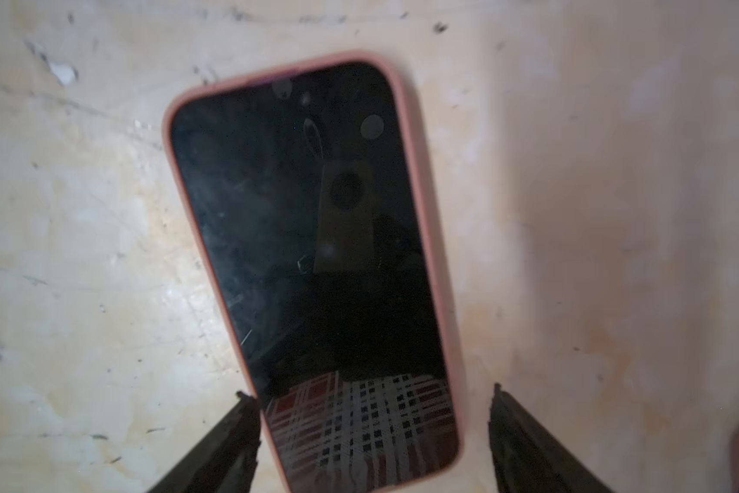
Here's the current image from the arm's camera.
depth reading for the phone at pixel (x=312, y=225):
101 mm
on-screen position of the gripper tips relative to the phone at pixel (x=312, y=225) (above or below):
below
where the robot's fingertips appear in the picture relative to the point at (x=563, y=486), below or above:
above
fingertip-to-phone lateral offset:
left 20 mm
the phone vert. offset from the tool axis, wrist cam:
up 50 mm
